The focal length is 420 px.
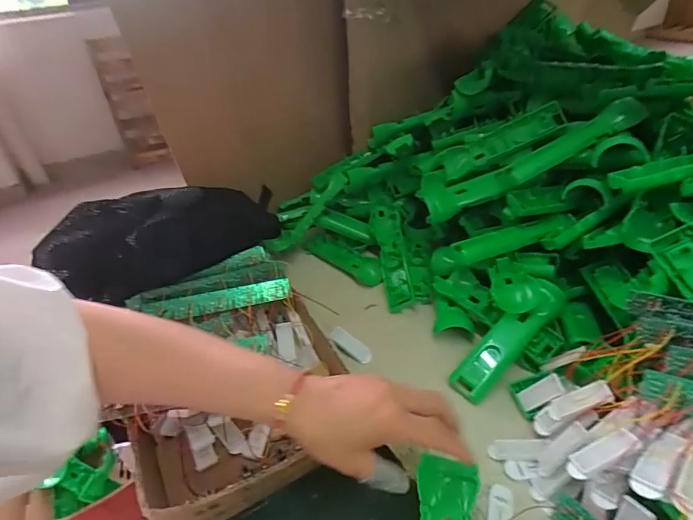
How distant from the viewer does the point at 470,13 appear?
62.3cm

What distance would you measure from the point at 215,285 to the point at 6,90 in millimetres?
1162

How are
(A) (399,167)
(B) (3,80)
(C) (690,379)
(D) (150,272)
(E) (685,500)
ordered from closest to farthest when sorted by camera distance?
(E) (685,500)
(C) (690,379)
(D) (150,272)
(A) (399,167)
(B) (3,80)

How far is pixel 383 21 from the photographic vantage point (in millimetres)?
555

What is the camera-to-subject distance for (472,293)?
0.53m

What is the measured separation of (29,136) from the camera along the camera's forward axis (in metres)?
1.34

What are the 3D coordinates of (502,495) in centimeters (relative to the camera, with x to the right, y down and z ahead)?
(13.7, 20.7, 36.7)

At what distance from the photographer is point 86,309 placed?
0.29 m

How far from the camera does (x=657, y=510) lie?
30.4 cm

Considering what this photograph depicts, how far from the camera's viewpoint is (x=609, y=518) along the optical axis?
0.32 meters

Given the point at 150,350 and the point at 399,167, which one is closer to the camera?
the point at 150,350

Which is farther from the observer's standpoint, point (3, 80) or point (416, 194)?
point (3, 80)

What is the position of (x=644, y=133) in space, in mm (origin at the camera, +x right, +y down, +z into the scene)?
(320, -136, 449)

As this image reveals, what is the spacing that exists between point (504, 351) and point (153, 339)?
0.35 m

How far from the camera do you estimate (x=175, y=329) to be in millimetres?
310

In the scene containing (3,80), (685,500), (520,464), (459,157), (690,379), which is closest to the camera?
(685,500)

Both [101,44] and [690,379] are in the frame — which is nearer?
[690,379]

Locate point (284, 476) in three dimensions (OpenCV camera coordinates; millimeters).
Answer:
(-55, 192, 371)

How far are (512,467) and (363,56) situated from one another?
1.861 feet

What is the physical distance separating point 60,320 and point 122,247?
0.22 meters

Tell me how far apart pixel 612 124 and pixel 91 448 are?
0.86m

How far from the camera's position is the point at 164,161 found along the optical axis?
6.251 ft

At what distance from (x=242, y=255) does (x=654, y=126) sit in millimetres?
482
